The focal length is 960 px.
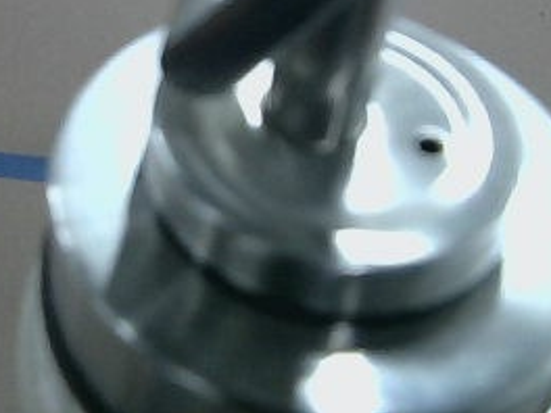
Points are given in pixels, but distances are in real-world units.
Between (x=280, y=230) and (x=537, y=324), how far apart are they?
0.077 feet

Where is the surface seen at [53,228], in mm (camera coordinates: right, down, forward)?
(-20, 2, 88)

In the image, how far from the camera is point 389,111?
8.9cm

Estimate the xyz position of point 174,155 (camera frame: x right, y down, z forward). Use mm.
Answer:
(-9, -4, 84)

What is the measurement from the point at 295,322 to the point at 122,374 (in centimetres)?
1.6

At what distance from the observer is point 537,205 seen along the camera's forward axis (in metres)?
0.093

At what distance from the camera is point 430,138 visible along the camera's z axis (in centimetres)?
8.8

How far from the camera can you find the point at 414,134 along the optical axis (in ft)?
0.287

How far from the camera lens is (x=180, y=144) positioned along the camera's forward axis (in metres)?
0.085

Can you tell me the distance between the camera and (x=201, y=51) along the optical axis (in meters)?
0.078

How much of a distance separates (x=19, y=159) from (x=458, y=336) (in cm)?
23.5

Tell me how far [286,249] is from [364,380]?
12mm

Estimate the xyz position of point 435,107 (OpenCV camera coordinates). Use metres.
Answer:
(0.014, -0.009, 0.090)

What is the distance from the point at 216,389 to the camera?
0.080 m

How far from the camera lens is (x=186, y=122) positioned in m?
0.085

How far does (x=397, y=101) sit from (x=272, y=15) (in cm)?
2.0

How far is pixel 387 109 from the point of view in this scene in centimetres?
8.9
